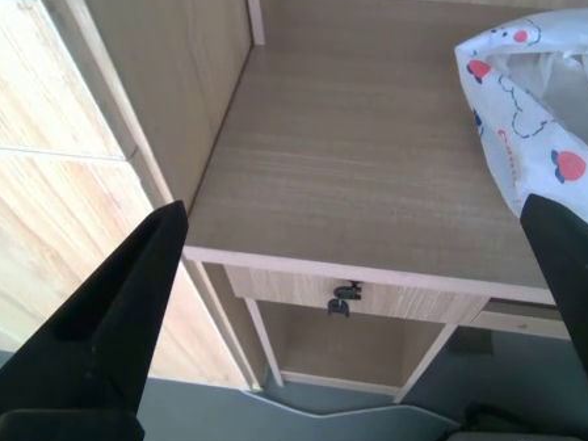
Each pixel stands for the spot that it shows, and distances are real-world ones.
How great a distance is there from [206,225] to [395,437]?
768 millimetres

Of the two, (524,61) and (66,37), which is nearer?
(66,37)

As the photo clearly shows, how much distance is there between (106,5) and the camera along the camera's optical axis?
0.903 ft

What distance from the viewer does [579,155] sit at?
0.344 m

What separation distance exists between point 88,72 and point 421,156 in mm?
340

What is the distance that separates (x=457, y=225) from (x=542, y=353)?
0.810 metres

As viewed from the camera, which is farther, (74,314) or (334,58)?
(334,58)

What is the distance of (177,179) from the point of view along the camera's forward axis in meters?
0.407

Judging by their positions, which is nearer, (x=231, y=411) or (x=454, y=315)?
(x=454, y=315)

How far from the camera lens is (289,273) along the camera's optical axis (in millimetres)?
464

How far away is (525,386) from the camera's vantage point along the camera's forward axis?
3.205 ft

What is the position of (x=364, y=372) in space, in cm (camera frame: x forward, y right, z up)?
(90.6, 15.0, -32.5)

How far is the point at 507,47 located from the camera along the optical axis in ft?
1.557

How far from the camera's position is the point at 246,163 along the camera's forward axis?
473 mm

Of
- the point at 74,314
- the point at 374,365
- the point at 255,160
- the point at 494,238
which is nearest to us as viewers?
the point at 74,314

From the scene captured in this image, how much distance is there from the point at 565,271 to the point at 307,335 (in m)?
0.883

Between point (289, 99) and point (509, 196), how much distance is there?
10.96 inches

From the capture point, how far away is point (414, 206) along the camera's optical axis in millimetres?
440

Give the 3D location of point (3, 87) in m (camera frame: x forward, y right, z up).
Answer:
(0.293, -0.194, 0.089)

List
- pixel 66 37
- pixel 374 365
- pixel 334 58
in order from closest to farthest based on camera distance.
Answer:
pixel 66 37
pixel 334 58
pixel 374 365

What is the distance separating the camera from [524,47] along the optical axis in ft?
1.532

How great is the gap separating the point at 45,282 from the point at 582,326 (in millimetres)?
619

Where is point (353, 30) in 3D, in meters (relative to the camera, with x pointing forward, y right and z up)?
(0.618, 0.086, 0.273)
